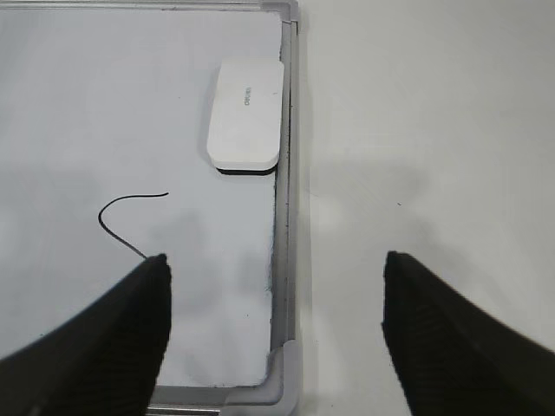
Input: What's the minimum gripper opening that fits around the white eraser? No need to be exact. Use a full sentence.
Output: The width across the white eraser works out to 6 cm.
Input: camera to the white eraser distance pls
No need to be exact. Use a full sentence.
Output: The white eraser appears at a camera distance of 37 cm.
